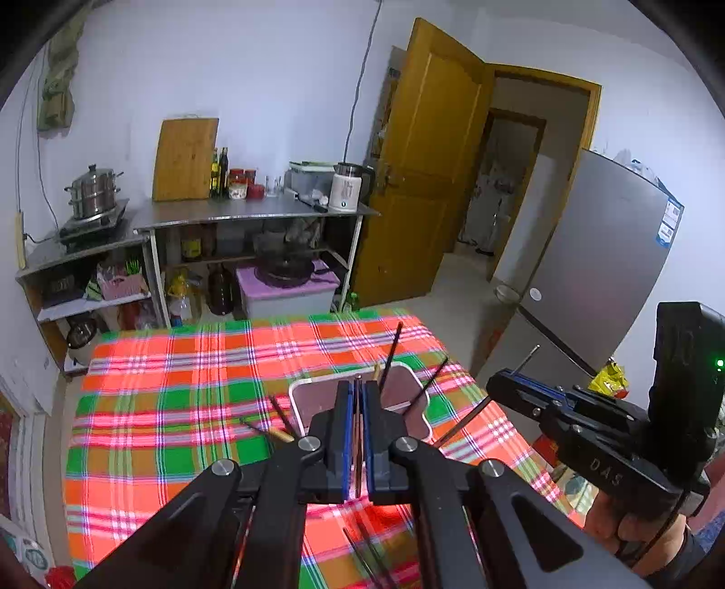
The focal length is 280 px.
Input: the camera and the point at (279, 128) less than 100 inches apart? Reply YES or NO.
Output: YES.
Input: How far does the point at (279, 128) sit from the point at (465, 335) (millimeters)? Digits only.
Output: 1859
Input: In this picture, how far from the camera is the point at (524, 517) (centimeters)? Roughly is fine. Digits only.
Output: 5
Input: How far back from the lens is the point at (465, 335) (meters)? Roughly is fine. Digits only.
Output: 1.97
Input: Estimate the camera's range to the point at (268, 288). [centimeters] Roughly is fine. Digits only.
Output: 136
